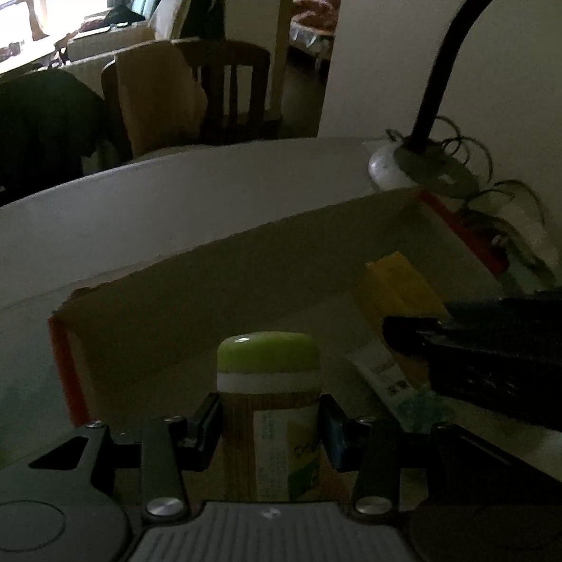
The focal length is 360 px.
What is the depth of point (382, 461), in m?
0.078
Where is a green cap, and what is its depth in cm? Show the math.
Location: (256, 352)
Edges: (268, 331), (268, 373)
Size in pixels = 373 - 331 = 42 px
True size ≈ 1.6 cm
Distance = focal length × true size / size in pixels = 360 × 1.6 / 42 = 13.7 cm
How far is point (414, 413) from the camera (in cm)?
21.4
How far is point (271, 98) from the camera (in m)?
1.796
